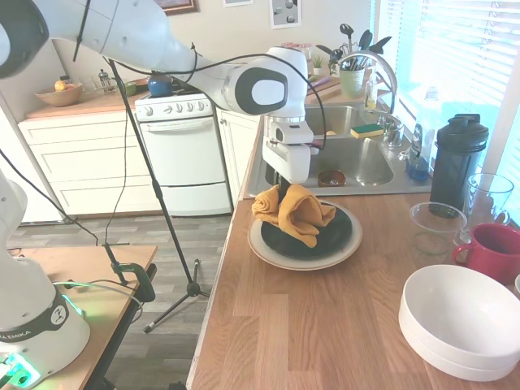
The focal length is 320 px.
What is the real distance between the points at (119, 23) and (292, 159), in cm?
36.0
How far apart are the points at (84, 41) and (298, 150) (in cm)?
39.2
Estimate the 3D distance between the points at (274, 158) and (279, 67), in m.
0.200
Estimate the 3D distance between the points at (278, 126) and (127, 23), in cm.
31.8
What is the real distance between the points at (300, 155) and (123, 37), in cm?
35.6
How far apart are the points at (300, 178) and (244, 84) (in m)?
0.208
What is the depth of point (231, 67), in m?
0.626
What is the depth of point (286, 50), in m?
0.607
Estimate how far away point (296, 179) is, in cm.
64.0
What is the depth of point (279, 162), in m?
0.695
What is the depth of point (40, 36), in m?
0.394
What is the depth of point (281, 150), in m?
0.686
